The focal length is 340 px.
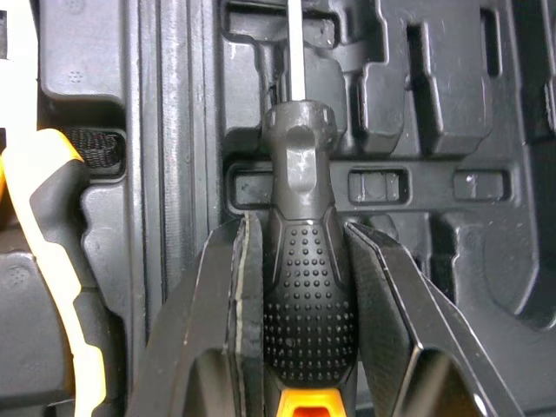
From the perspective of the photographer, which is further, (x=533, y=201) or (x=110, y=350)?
(x=533, y=201)

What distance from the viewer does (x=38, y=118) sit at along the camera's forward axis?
0.096m

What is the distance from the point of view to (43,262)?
87 millimetres

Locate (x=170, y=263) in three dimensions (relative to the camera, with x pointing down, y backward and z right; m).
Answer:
(0.015, -0.095, -0.030)

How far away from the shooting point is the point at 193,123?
9.9 centimetres

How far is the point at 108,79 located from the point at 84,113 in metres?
0.013

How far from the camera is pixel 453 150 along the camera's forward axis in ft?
0.403

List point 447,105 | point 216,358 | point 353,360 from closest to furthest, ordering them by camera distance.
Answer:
1. point 216,358
2. point 353,360
3. point 447,105

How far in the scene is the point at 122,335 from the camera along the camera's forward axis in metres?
0.092

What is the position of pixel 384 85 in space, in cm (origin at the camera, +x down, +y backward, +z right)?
(-4.1, -11.4, 3.5)

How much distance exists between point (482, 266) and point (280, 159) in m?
0.084

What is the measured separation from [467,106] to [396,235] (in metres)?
0.052

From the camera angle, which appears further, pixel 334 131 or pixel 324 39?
pixel 324 39

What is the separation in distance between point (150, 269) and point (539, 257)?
14.3 cm

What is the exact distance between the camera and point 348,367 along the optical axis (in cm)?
7.6

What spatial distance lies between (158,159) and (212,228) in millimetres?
25

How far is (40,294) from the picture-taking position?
0.085 metres

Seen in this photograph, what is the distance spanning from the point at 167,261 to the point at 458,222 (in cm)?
9.7

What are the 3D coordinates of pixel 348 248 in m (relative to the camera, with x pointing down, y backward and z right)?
(0.009, -0.081, 0.017)

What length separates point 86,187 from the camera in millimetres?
98

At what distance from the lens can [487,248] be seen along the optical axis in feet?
0.418

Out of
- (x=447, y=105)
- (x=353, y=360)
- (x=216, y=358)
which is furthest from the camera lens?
(x=447, y=105)
